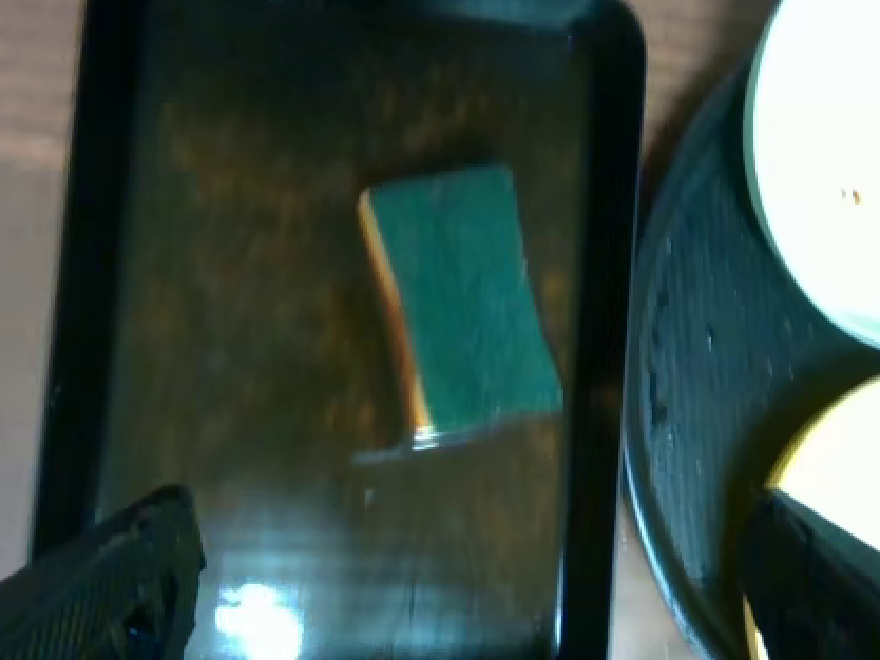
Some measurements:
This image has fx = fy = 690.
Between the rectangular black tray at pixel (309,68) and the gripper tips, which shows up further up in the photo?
the rectangular black tray at pixel (309,68)
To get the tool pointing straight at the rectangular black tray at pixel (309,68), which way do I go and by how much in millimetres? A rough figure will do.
61 left, then 31 up
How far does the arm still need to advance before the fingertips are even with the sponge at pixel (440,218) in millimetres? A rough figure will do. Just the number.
154
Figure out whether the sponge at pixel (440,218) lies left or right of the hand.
left
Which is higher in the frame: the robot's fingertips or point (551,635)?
the robot's fingertips
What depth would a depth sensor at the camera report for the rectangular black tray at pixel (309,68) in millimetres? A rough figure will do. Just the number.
258
